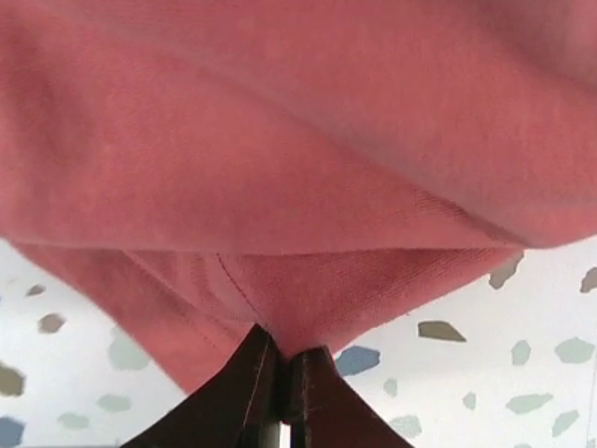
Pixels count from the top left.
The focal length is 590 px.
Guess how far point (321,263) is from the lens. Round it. 15cm
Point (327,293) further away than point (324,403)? yes
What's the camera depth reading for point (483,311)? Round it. 19cm
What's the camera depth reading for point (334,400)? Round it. 9cm
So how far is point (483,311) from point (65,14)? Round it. 15cm
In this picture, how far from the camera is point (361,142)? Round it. 13cm
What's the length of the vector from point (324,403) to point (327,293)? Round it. 6cm
